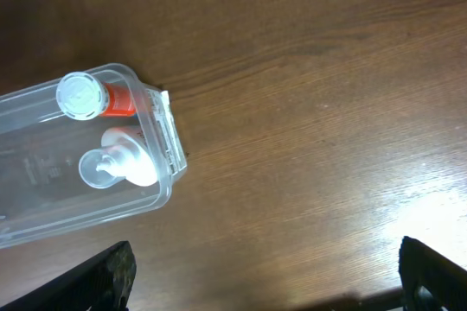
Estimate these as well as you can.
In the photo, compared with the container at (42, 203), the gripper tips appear lower.
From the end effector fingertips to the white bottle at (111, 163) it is 16.2 centimeters.
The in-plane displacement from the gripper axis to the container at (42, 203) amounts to 28.5 centimeters left and 14.2 centimeters down.
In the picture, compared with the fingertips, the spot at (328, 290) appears lower.
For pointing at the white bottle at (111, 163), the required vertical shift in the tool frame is down.
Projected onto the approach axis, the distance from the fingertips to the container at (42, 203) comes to 23.5 centimeters.
